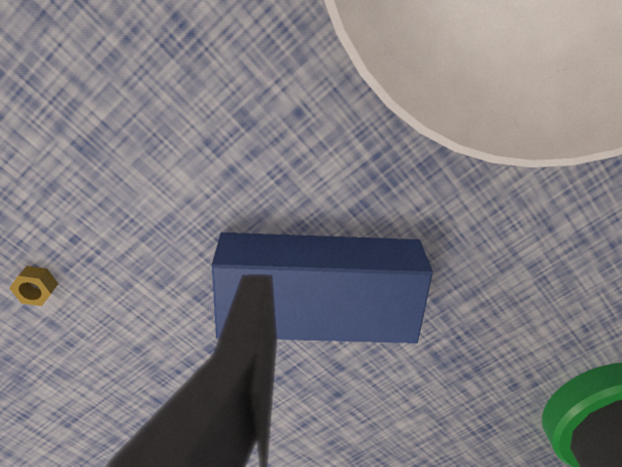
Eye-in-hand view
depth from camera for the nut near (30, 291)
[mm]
277 mm.

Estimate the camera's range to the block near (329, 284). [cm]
24.1 cm.

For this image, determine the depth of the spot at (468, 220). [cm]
26.3 cm.

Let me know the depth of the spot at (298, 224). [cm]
26.2 cm.

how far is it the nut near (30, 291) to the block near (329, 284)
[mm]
172 mm.

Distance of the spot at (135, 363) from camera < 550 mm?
Yes.

